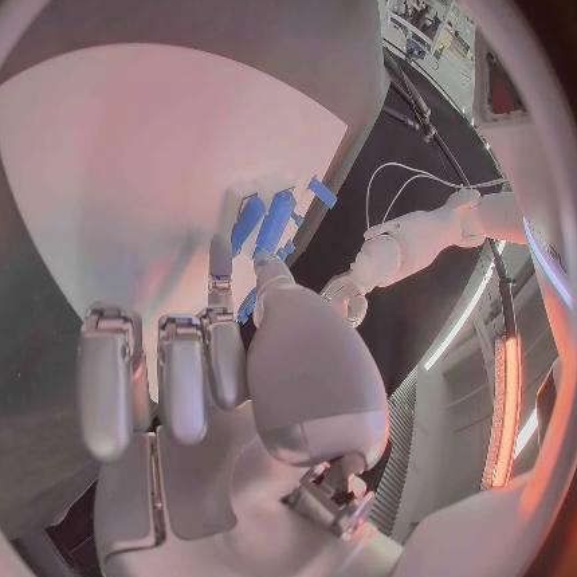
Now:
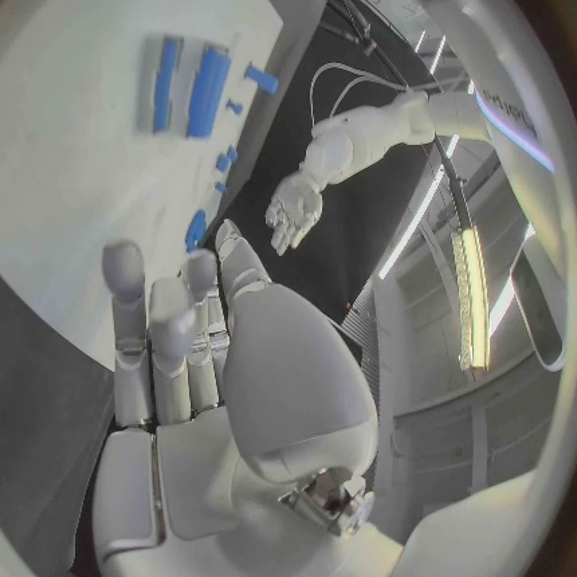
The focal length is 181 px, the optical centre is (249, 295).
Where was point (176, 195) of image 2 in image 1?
[236, 287]
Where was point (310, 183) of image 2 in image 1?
[358, 285]
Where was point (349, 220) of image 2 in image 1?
[398, 310]
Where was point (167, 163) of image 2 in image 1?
[232, 271]
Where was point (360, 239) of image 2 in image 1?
[407, 330]
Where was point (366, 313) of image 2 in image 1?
[405, 405]
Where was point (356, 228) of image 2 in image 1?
[404, 319]
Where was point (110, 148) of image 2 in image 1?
[191, 275]
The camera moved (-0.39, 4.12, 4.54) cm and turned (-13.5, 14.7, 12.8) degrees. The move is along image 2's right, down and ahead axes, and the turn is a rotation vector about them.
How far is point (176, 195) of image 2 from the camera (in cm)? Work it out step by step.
Same point in image 1: (236, 287)
Lens distortion: too large to triangulate
Estimated depth ≈ 19.9 cm
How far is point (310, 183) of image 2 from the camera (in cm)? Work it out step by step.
Same point in image 1: (358, 285)
Lens distortion: too large to triangulate
Estimated depth ≈ 32.4 cm
